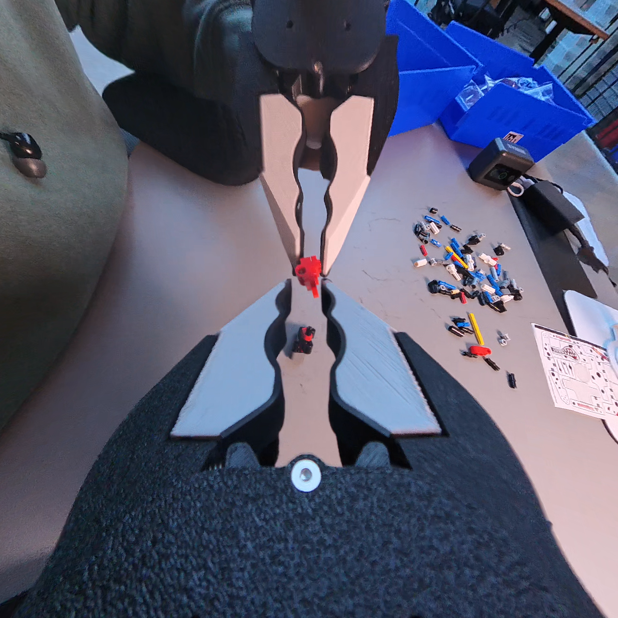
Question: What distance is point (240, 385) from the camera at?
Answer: 8 cm

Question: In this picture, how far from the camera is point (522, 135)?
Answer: 52 cm

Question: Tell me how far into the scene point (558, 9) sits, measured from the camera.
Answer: 198 cm

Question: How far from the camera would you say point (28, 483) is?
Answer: 15 cm

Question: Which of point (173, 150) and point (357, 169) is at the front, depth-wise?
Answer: Point (357, 169)

